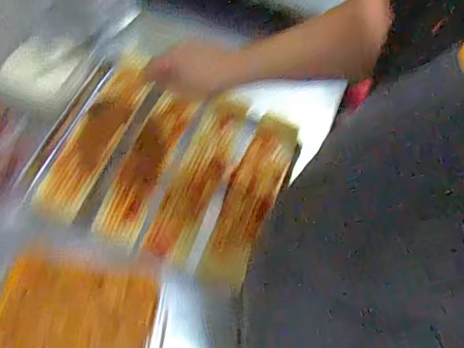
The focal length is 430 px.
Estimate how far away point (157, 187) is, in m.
0.70
